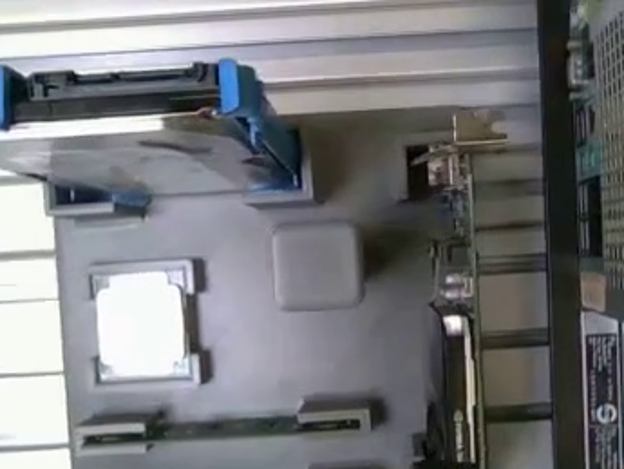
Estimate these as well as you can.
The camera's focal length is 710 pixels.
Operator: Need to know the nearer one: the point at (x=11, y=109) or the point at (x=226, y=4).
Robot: point at (x=11, y=109)
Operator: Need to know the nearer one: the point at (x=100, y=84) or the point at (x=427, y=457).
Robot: point at (x=100, y=84)
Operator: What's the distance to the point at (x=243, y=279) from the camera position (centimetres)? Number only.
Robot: 37.3
